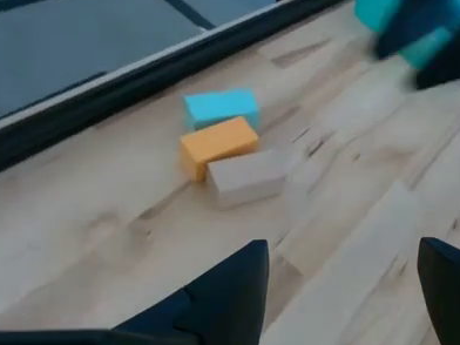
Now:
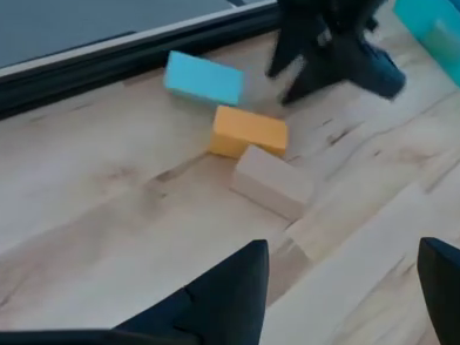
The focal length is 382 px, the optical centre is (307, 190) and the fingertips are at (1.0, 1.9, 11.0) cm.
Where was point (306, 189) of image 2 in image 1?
[290, 205]
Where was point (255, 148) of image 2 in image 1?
[226, 160]
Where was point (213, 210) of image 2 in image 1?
[201, 239]
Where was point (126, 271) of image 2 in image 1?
[119, 315]
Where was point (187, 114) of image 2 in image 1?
[162, 149]
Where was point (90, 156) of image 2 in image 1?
[70, 206]
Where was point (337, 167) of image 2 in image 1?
[318, 177]
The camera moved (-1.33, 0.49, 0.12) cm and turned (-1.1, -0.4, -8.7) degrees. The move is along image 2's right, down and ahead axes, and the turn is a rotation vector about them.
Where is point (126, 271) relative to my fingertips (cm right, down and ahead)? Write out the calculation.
In image 1: (119, 315)
Lens distortion: small
Without the rotation = (119, 315) rotated by (1.1, 0.4, 8.7) degrees = (107, 277)
Disparity in x = 107 − 126 = -19 px
Pixels from centre = 107 − 307 = -200 px
Depth = (focal length × move right − pixels from centre × move ahead) ÷ disparity = (382 × (-1.33) − (-200) × 0.12) ÷ (-19) = (-508.06 − (-24)) ÷ (-19) = -484.06 ÷ (-19) = 25.5 cm
Right of the camera = (x − centre x) × depth ÷ focal length = (126 − 307) × 25.5 ÷ 382 = -12.1 cm
Down from the camera = (y − centre y) × depth ÷ focal length = (271 − 190) × 25.5 ÷ 382 = 5.4 cm
From the fingertips = (right, down, depth) − fingertips = (-12.1, 5.4, 25.5) − (1.0, 1.9, 11.0) = (-13.1, 3.5, 14.5) cm
Between the fingers? no
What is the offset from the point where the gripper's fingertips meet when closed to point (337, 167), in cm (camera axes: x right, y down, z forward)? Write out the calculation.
In image 1: (318, 177)
Lens distortion: small
Without the rotation = (318, 177) rotated by (1.1, 0.4, 8.7) degrees = (323, 172)
Disparity in x = 323 − 337 = -14 px
Pixels from centre = 323 − 307 = 16 px
Depth = (focal length × move right − pixels from centre × move ahead) ÷ disparity = (382 × (-1.33) − 16 × 0.12) ÷ (-14) = (-508.06 − 1.92) ÷ (-14) = -509.98 ÷ (-14) = 36.4 cm
Right of the camera = (x − centre x) × depth ÷ focal length = (337 − 307) × 36.4 ÷ 382 = 2.9 cm
Down from the camera = (y − centre y) × depth ÷ focal length = (167 − 190) × 36.4 ÷ 382 = -2.2 cm
From the fingertips = (right, down, depth) − fingertips = (2.9, -2.2, 36.4) − (1.0, 1.9, 11.0) = (1.9, -4.1, 25.4) cm
Between the fingers? no
